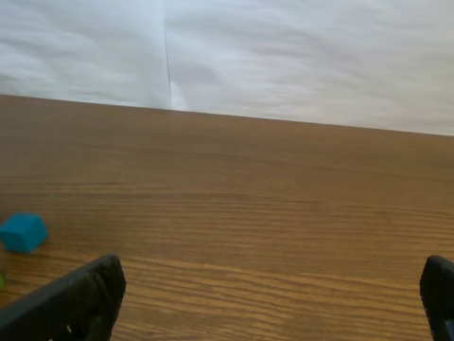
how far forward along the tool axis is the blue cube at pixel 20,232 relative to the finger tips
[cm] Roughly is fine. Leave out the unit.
16
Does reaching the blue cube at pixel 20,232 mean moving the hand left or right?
left
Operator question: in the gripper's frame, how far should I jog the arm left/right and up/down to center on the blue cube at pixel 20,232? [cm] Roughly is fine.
left 24, down 12
